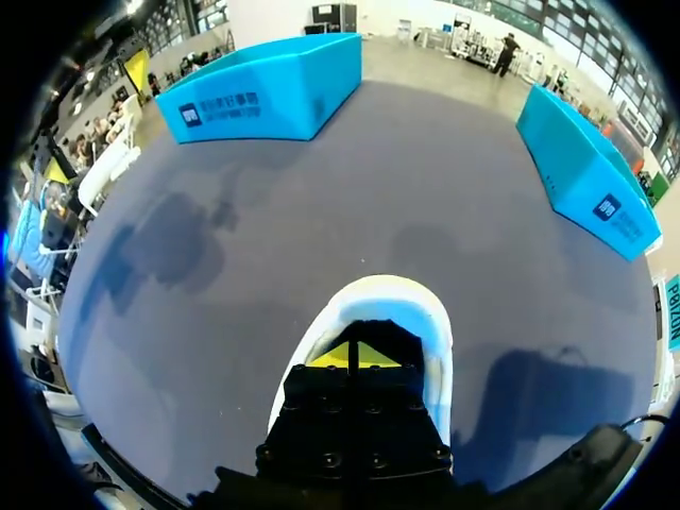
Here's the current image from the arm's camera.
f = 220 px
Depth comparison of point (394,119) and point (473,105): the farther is point (473,105).
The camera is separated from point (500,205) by 250 millimetres.
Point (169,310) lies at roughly 186 millimetres from the camera.
